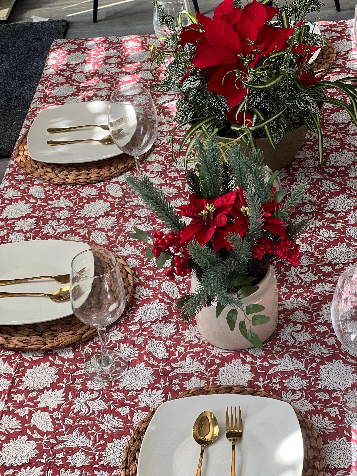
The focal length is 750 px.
Q1. Width of the white ceramic pot please. Tell me briefly.
A1. 0.16 m or so.

Q2. How long is the woven rattan placemat near (73, 169) physically? Tell me briefly.
A2. 0.30 m, roughly.

Q3. How far is the woven rattan placemat near (73, 169) from me, looking through this camera? Tell me briefly.
A3. 1.86 m from the camera.

